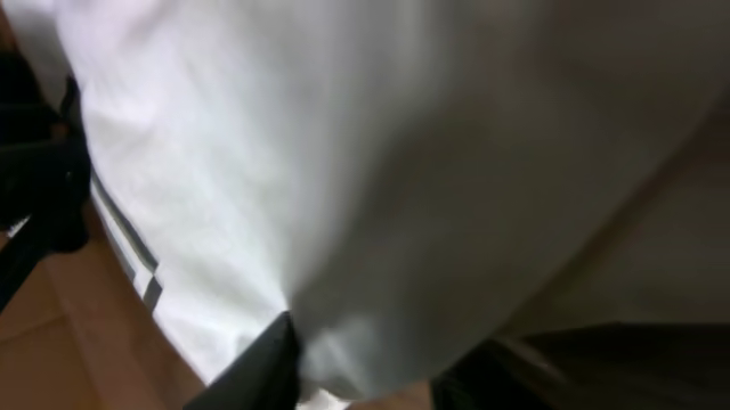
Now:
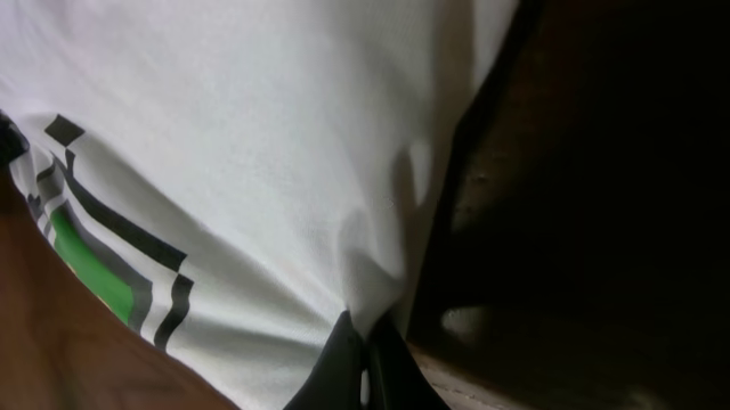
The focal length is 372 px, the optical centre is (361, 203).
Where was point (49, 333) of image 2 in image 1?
[152, 357]
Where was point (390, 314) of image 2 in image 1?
on the gripper
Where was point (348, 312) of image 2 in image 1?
on the gripper
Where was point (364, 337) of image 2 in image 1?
on the gripper
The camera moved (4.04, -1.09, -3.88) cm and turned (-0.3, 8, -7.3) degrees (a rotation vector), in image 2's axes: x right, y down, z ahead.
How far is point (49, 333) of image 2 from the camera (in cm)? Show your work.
Match in image 1: (152, 357)
Lens distortion: small
Corrected for the turn = (152, 357) rotated by (0.3, -8, 7.3) degrees = (58, 336)
Shift in x = 58 − 49 = 9 px, too small to triangulate
Depth by eye ≈ 32.5 cm
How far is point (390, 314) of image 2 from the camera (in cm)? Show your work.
Match in image 1: it moves with the camera, so can't triangulate
Depth by eye ≈ 9.1 cm
